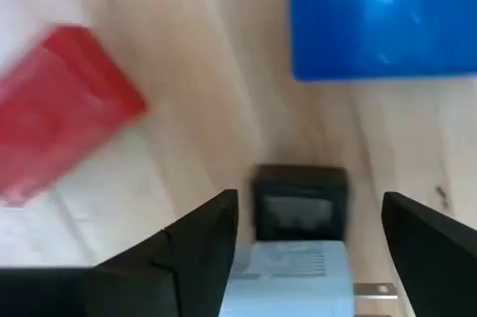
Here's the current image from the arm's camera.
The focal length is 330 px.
I want to know the distance between the gripper fingertips and the red block at (56, 103). 8.8cm
The blue block at (388, 21): lateral and vertical shift needed to align the TCP? right by 1.9cm; up by 5.7cm
How far does the blue block at (388, 21) lie from the point of view of this shot? 8.8cm
